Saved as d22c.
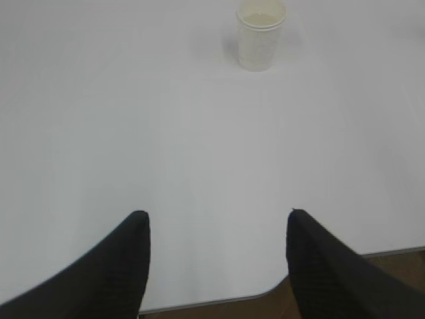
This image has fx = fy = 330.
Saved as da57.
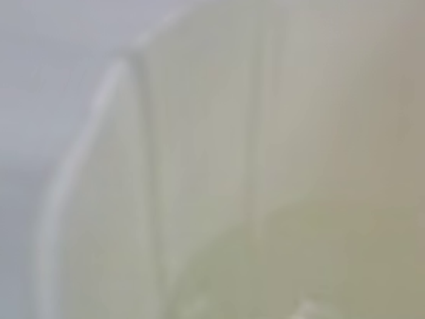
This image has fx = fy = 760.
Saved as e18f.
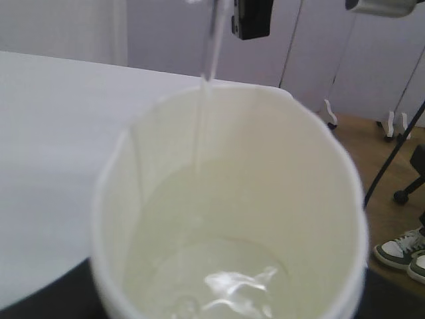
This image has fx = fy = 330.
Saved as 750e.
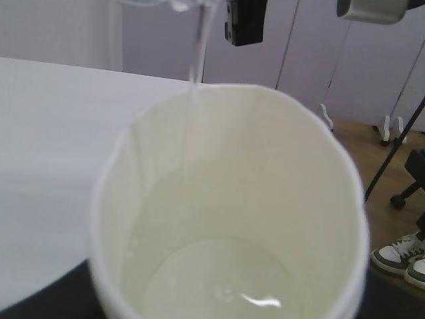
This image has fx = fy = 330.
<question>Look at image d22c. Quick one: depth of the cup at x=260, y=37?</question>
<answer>15.4 inches</answer>
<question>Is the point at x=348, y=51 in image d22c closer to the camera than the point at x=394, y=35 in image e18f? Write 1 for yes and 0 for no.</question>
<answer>1</answer>
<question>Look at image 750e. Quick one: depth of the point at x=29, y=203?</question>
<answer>10.1 inches</answer>
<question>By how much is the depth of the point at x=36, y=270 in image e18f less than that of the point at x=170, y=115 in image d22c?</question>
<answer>7.7 inches</answer>
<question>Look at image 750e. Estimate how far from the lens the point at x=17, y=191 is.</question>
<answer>10.4 inches</answer>
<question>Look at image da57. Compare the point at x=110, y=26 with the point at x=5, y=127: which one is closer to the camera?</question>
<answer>the point at x=5, y=127</answer>
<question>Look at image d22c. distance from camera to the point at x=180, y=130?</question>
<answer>15.3 inches</answer>
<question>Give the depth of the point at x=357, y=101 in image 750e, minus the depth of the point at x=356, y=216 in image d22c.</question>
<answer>49.9 inches</answer>
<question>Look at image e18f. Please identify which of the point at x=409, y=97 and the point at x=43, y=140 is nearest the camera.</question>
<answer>the point at x=43, y=140</answer>
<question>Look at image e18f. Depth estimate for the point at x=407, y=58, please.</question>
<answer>59.2 inches</answer>
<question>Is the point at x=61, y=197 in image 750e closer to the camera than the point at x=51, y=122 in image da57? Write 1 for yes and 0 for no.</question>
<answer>1</answer>
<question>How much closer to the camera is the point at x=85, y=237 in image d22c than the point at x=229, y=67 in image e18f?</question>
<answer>42.5 inches</answer>
